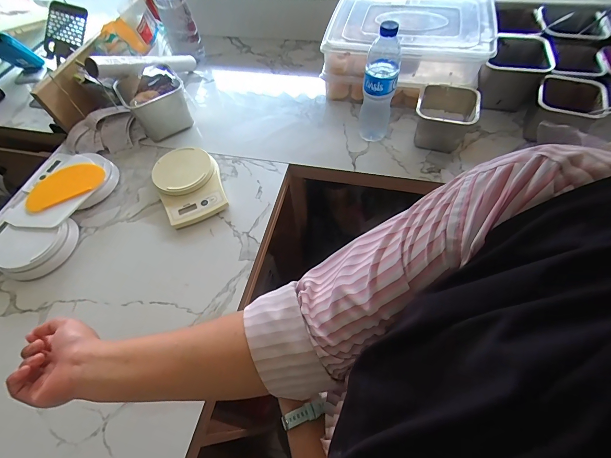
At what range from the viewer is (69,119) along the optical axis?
0.749 metres

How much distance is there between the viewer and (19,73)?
0.930 meters

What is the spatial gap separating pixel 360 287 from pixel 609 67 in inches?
32.02

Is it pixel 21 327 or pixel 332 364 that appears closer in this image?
pixel 332 364

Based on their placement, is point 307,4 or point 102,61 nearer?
point 102,61

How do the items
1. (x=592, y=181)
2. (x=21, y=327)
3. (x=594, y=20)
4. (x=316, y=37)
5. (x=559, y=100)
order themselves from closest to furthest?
(x=592, y=181) → (x=21, y=327) → (x=559, y=100) → (x=594, y=20) → (x=316, y=37)

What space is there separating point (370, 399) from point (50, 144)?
1.046 m

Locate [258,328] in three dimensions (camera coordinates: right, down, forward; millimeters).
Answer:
(-47, 99, 298)

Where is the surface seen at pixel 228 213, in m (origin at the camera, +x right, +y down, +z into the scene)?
(-0.158, -0.032, 0.620)

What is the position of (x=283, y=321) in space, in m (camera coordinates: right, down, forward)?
(-0.021, 0.091, 0.297)

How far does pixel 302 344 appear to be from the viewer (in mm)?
285

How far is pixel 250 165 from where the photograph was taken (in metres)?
0.691

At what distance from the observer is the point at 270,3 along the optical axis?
34.89 inches

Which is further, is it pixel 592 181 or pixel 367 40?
pixel 367 40

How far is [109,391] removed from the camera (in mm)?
284

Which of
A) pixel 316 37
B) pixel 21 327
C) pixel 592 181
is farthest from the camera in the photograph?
pixel 316 37

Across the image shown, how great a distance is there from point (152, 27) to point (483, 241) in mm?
1001

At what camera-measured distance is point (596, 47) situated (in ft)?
2.241

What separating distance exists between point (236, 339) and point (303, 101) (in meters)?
0.686

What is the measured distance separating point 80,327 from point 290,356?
230mm

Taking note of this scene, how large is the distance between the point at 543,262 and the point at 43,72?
133.5 cm

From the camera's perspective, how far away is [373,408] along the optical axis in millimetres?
224

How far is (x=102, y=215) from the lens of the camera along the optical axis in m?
0.644
